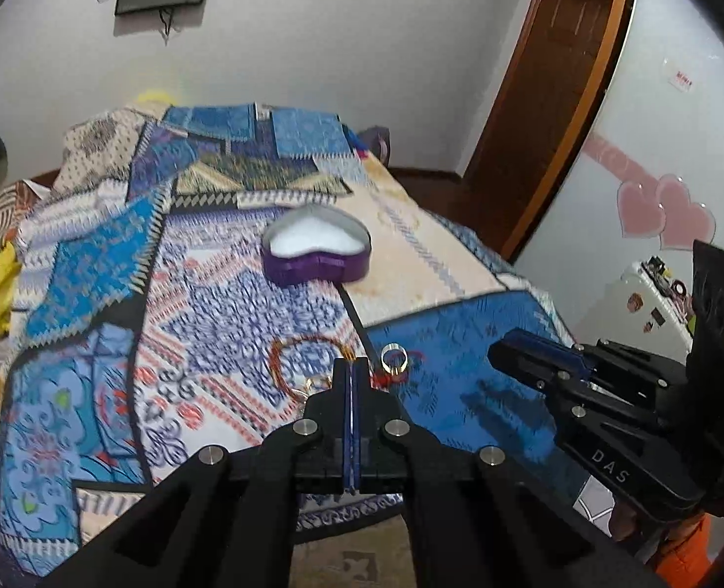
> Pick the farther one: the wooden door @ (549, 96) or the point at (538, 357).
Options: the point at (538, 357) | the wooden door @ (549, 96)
the wooden door @ (549, 96)
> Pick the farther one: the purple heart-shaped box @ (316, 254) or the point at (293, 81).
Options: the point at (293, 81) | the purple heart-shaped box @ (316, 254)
the point at (293, 81)
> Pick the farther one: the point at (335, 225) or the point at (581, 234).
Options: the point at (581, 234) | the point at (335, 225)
the point at (581, 234)
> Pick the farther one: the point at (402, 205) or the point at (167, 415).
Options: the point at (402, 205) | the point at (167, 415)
the point at (402, 205)
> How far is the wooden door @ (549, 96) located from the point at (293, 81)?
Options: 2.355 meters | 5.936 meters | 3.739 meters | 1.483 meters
1.483 meters
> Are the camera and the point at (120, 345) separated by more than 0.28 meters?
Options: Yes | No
No
